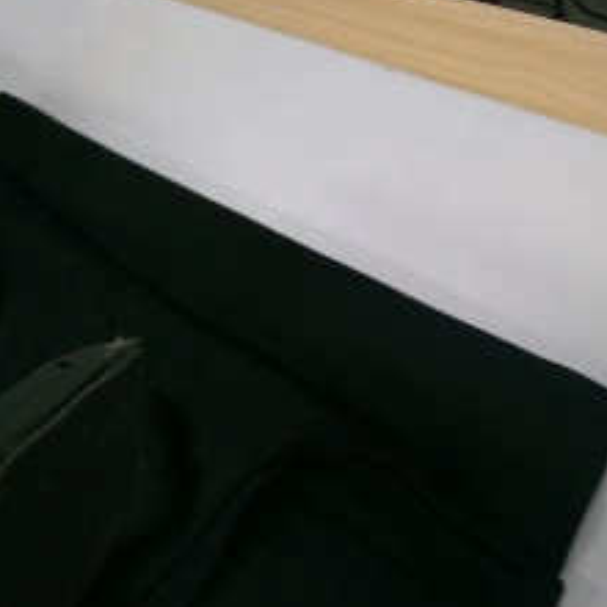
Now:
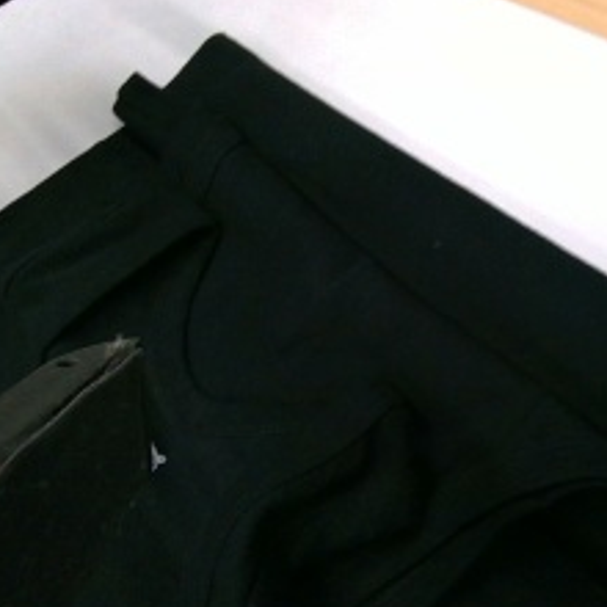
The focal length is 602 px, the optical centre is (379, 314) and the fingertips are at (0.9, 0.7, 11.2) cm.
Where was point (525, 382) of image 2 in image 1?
[272, 373]
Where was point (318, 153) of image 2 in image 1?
[98, 195]
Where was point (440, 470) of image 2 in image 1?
[202, 462]
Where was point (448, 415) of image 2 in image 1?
[208, 412]
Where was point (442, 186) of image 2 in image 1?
[213, 211]
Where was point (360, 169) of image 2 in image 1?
[137, 205]
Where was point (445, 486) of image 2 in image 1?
[206, 476]
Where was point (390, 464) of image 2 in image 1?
[155, 463]
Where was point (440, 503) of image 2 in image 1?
[202, 491]
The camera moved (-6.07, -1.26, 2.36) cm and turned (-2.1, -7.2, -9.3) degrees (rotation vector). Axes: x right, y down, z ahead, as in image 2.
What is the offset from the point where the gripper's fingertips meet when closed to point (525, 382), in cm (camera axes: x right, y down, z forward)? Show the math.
Same point in image 1: (272, 373)
Lens distortion: small
Without the rotation = (272, 373) rotated by (2.1, 7.2, 9.3) degrees = (342, 338)
Disparity in x = 342 - 525 = -183 px
Pixels from centre = 342 - 379 = -37 px
Depth = (focal length * move right - pixels from centre * move ahead) / disparity = (602 * (-6.07) - (-37) * 2.36) / (-183) = (-3654.14 - (-87.32)) / (-183) = -3566.82 / (-183) = 19.5 cm
Right of the camera = (x - centre x) * depth / focal length = (525 - 379) * 19.5 / 602 = 4.7 cm
Down from the camera = (y - centre y) * depth / focal length = (382 - 314) * 19.5 / 602 = 2.2 cm
Offset = (right, down, depth) - fingertips = (4.7, 2.2, 19.5) - (0.9, 0.7, 11.2) = (3.8, 1.5, 8.3) cm
Between the fingers? no
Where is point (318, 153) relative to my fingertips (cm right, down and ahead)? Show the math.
Same point in image 1: (98, 195)
Lens distortion: small
Without the rotation = (98, 195) rotated by (2.1, 7.2, 9.3) degrees = (206, 142)
Disparity in x = 206 - 318 = -112 px
Pixels from centre = 206 - 379 = -173 px
Depth = (focal length * move right - pixels from centre * move ahead) / disparity = (602 * (-6.07) - (-173) * 2.36) / (-112) = (-3654.14 - (-408.28)) / (-112) = -3245.86 / (-112) = 29.0 cm
Right of the camera = (x - centre x) * depth / focal length = (318 - 379) * 29.0 / 602 = -2.9 cm
Down from the camera = (y - centre y) * depth / focal length = (153 - 314) * 29.0 / 602 = -7.8 cm
Offset = (right, down, depth) - fingertips = (-2.9, -7.8, 29.0) - (0.9, 0.7, 11.2) = (-3.8, -8.5, 17.8) cm
Between the fingers? no
